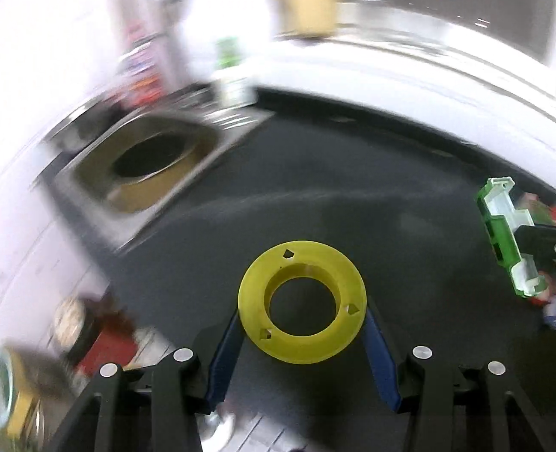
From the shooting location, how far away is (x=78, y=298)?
844 millimetres

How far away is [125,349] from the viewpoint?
0.905m

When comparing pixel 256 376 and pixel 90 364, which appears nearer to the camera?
pixel 256 376

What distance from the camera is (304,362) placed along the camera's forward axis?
0.324 ft

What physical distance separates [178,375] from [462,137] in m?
0.539

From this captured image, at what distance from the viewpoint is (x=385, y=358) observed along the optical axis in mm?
77

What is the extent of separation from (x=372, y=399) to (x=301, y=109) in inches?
21.74

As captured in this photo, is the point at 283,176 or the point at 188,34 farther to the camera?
the point at 188,34

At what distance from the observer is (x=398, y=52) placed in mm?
352

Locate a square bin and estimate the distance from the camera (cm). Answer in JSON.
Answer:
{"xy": [145, 165], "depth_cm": 57.8}

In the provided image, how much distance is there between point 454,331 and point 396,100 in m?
0.411

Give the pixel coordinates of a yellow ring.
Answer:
[302,301]

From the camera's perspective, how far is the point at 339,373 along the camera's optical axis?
0.747 ft

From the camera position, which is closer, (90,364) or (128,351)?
(90,364)

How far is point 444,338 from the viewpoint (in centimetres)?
22.9

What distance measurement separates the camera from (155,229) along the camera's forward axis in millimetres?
375

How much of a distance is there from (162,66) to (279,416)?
867mm

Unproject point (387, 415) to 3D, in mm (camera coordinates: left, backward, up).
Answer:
(-103, -191, -185)

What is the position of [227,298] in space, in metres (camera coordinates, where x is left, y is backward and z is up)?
(0.059, -0.294, -0.084)
